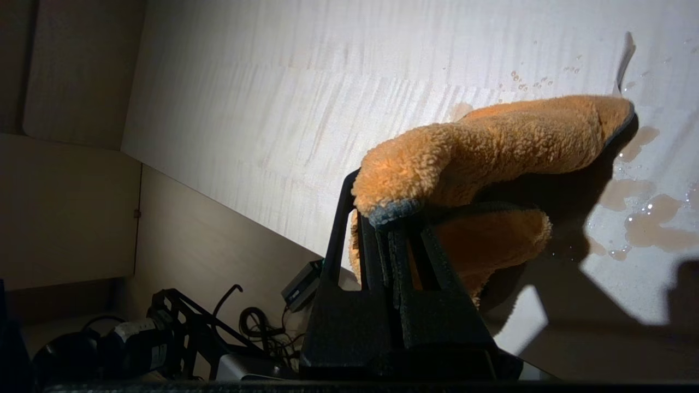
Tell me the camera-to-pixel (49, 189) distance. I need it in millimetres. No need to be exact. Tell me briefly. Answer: Pixel (49, 189) lies at roughly 2293 millimetres from the camera.
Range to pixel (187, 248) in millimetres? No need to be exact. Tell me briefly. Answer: Measured from the camera, pixel (187, 248) is 2375 millimetres away.
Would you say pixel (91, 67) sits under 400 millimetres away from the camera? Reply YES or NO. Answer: NO.
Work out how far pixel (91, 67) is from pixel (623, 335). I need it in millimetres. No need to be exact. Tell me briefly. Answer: The estimated distance from pixel (623, 335) to pixel (91, 67) is 850 millimetres.
